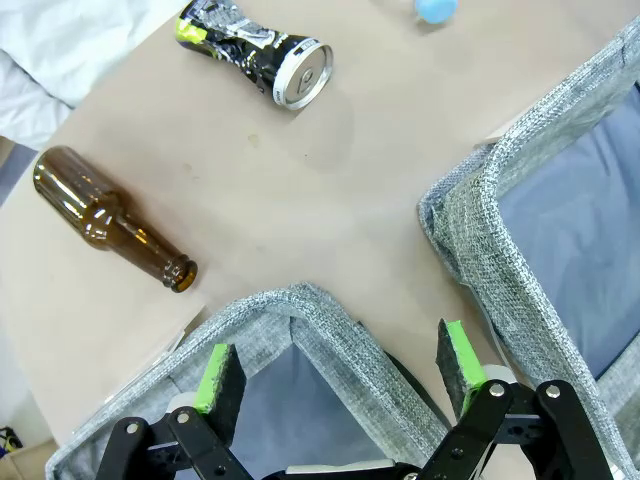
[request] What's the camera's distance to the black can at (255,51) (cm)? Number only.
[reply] 22.2
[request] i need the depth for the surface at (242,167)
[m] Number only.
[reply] 0.265
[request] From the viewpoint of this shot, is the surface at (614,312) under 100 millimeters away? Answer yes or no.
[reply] No.
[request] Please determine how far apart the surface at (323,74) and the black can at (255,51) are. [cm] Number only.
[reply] 5.6
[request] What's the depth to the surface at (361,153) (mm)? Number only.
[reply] 252
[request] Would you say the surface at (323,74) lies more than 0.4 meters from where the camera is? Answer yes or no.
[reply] No.
